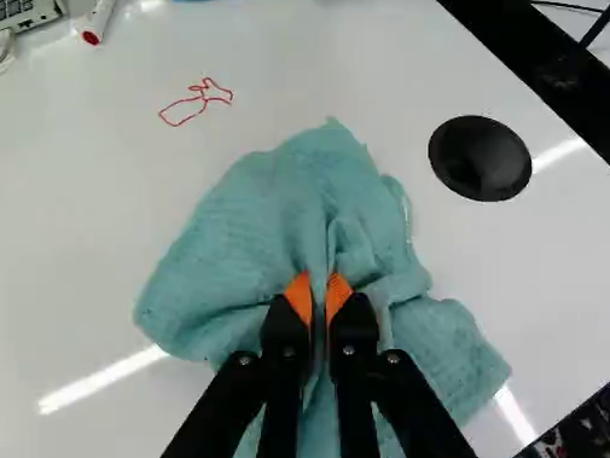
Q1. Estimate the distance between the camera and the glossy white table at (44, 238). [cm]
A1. 24.0 cm.

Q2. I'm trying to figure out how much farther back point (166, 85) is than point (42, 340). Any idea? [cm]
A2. 9.3 cm.

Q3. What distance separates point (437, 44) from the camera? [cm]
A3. 30.6 cm.

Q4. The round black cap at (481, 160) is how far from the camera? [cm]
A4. 24.6 cm.

